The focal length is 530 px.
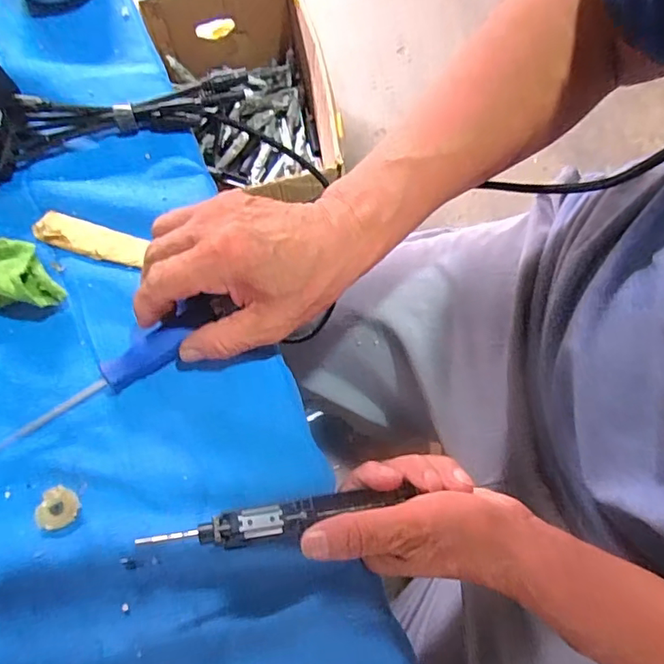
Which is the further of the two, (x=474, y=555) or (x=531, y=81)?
(x=531, y=81)

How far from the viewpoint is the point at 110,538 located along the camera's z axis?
0.952 ft

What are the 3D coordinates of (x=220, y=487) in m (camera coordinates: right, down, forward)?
(-0.066, 0.092, 0.300)

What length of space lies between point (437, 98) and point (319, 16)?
104.4cm

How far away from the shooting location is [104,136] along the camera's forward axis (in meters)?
0.38

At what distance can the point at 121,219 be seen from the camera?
0.36 m

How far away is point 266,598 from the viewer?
281 mm

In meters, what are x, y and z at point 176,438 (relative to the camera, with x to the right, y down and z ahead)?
(-0.095, 0.065, 0.312)

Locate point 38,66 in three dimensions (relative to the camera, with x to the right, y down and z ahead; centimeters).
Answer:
(-21.3, -19.0, 39.3)

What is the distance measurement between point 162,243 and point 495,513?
233mm

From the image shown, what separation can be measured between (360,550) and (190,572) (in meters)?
0.10

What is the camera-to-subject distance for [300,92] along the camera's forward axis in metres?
1.07

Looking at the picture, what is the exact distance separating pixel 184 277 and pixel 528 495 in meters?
0.29

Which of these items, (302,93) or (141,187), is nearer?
(141,187)

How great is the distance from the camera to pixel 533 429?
0.39m

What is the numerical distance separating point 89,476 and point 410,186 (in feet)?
0.83

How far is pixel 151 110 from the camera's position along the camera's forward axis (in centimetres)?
37.1

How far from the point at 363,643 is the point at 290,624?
0.135 ft

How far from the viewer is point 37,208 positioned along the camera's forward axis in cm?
36.2

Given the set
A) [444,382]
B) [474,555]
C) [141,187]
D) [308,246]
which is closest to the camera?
[474,555]

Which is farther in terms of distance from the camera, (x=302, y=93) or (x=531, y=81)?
(x=302, y=93)

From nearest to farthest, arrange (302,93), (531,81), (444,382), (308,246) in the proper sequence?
1. (308,246)
2. (531,81)
3. (444,382)
4. (302,93)

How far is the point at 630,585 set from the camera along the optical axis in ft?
0.88
